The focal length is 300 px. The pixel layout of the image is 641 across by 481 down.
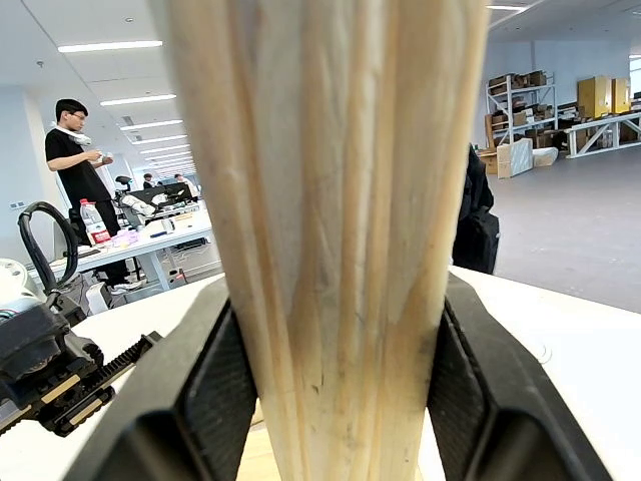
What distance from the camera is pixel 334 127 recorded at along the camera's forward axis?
0.177 ft

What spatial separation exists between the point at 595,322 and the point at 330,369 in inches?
15.46

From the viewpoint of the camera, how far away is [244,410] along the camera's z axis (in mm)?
65

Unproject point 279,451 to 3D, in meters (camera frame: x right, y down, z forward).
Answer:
(-0.017, 0.061, 0.094)

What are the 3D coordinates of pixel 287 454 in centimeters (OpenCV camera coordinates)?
(-1.4, 5.9, 9.0)

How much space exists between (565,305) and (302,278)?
43.2 centimetres

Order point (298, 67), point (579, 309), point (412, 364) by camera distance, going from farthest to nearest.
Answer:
point (579, 309) > point (412, 364) > point (298, 67)

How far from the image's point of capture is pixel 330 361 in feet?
0.23

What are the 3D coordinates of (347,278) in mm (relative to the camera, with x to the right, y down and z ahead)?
(3, 5, 60)

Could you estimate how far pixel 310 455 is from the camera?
82 mm

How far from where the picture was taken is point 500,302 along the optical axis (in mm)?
412

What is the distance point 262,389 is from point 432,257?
0.174ft

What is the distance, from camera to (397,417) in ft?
0.24

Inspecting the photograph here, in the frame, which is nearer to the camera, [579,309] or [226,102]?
[226,102]

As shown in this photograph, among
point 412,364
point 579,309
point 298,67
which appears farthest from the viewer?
point 579,309

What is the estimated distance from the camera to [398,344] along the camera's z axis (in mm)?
68

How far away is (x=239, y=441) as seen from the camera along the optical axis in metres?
0.06

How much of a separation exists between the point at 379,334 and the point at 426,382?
0.02 meters

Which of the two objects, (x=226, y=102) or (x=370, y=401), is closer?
(x=226, y=102)

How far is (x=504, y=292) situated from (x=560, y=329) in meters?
0.10

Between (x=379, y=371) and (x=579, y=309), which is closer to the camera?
(x=379, y=371)

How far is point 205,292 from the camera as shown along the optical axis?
7.3 cm
